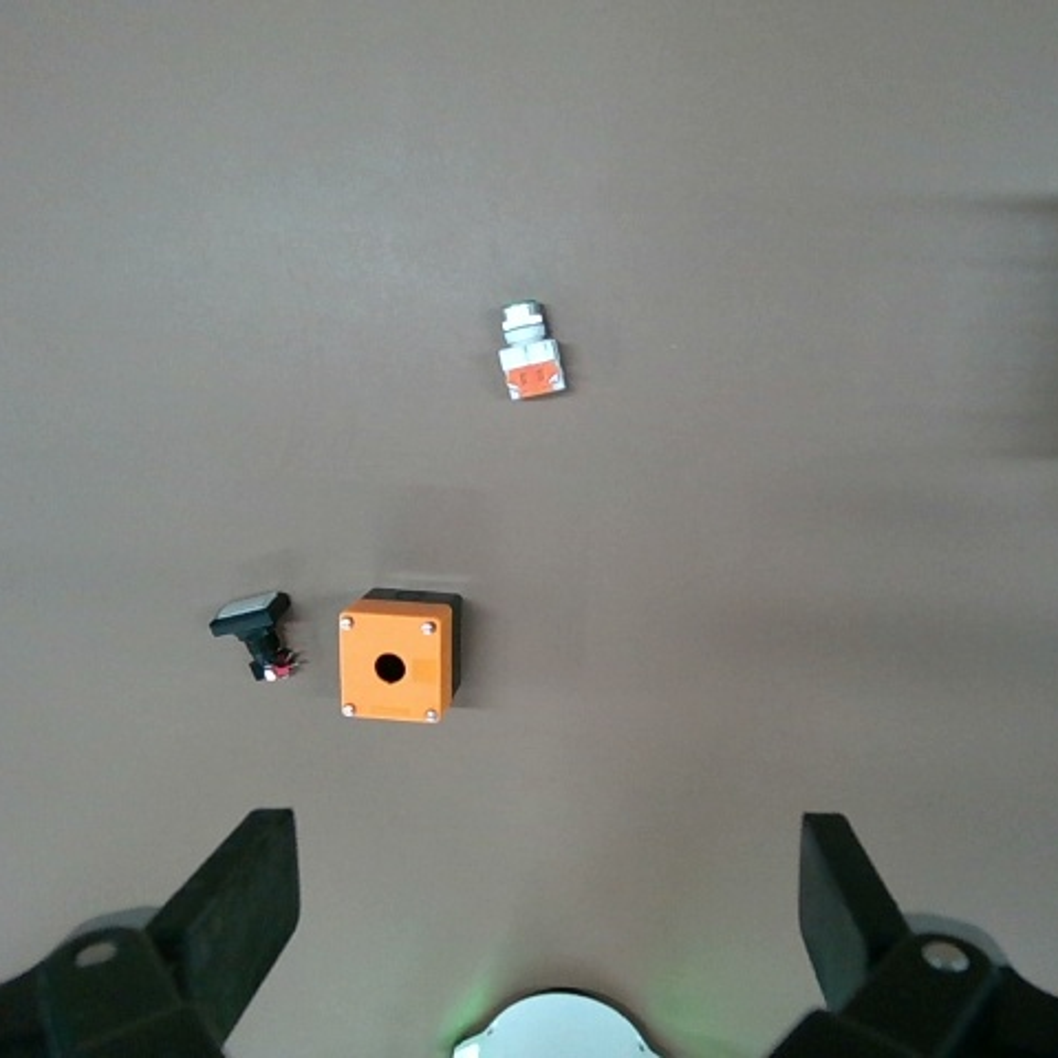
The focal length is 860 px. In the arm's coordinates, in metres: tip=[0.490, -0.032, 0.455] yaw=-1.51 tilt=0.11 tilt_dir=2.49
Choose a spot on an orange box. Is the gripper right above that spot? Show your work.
Orange box: pixel (402, 638)
Going straight down, the gripper lands at: (633, 515)
Error right in the picture ~ -0.158 m
Error up in the picture ~ -0.076 m
Picture right, in the arm's axes = (cos(yaw), sin(yaw)) = (cos(-1.51), sin(-1.51)) = (0.061, -0.998)
Picture up, in the arm's axes = (-sin(yaw), cos(yaw)) = (0.998, 0.061)
Move = error right * picture right + error up * picture up = -0.158 * (0.061, -0.998) + (-0.076) * (0.998, 0.061) = (-0.085, 0.153) m
Goal = tip + move = (0.490, -0.032) + (-0.085, 0.153) = (0.405, 0.121) m
Length of the move = sqrt((-0.085)**2 + 0.153**2) = 0.175 m
Lined up (within 0.02 m)? 0.175 >= 0.02, so no
